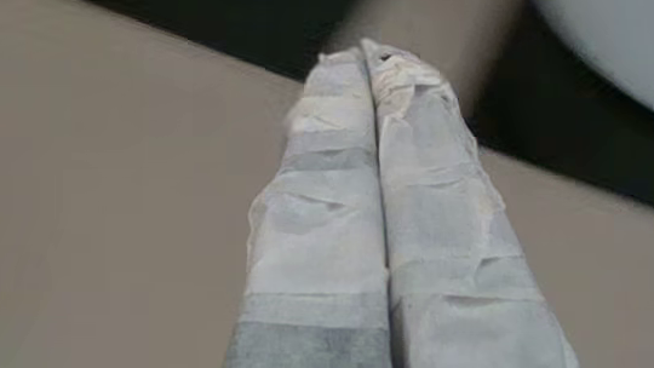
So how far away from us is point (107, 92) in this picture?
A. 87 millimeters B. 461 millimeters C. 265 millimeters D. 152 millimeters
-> B
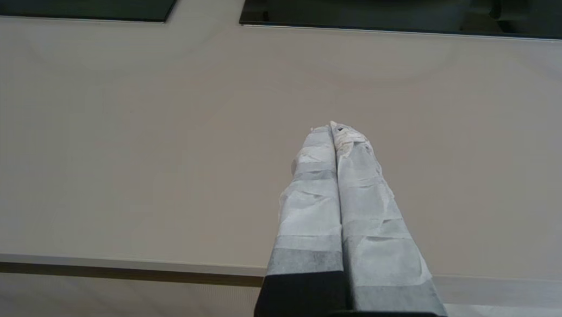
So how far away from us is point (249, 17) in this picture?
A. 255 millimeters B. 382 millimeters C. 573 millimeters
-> B
